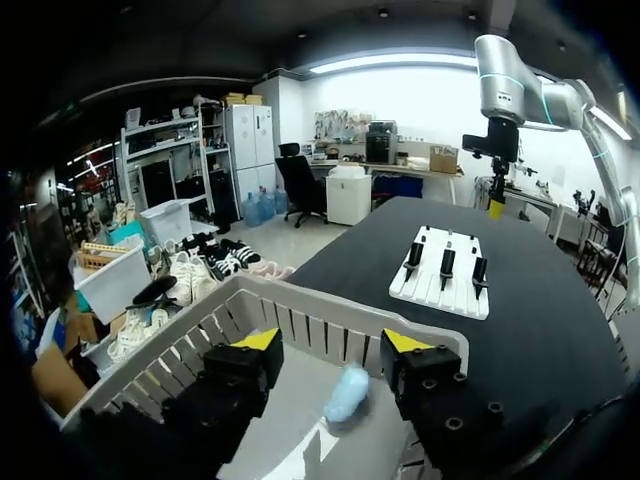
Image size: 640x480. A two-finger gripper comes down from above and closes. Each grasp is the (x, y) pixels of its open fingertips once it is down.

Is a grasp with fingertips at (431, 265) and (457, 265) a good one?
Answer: Yes

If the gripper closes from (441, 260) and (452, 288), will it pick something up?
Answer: Yes

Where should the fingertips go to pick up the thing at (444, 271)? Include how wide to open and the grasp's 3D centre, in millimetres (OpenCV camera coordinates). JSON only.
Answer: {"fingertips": [[430, 264], [462, 271]], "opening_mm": 58, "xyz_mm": [187, 27, 319]}

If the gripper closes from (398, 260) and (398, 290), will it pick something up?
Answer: No

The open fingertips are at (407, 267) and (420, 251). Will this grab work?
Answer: No

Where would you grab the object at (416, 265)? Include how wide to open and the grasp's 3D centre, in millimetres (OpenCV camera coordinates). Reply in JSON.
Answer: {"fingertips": [[399, 262], [423, 268]], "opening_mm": 44, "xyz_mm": [129, 23, 340]}

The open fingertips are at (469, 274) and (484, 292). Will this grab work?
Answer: No

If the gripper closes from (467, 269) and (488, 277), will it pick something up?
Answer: Yes

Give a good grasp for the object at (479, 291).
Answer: [[464, 276], [490, 283]]

